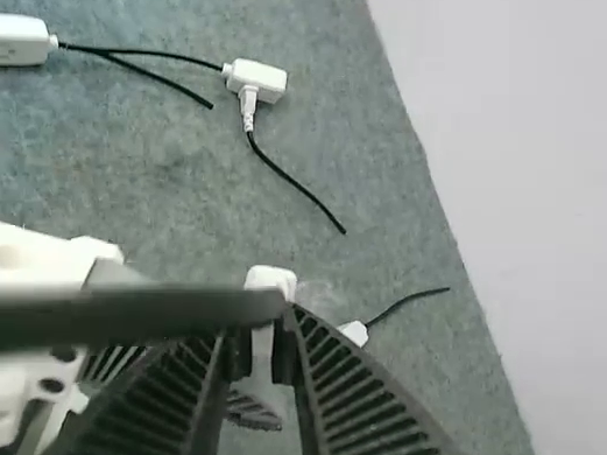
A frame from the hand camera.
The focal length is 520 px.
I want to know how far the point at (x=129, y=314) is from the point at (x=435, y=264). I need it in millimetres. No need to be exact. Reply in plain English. The real-world distance between the point at (x=129, y=314) and the point at (x=435, y=264) is approximately 472 mm.
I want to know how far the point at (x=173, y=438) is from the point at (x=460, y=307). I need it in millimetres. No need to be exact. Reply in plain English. The real-world distance between the point at (x=173, y=438) and the point at (x=460, y=307) is approximately 468 mm.
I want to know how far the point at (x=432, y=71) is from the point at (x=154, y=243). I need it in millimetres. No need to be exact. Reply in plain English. The real-world distance between the point at (x=432, y=71) and the point at (x=154, y=243) is approximately 339 mm.
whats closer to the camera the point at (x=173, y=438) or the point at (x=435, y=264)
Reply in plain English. Of the point at (x=173, y=438) and the point at (x=435, y=264), nearest the camera position is the point at (x=173, y=438).
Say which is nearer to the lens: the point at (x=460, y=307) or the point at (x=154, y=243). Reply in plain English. Depth-wise, of the point at (x=460, y=307) and the point at (x=154, y=243), the nearer is the point at (x=154, y=243).
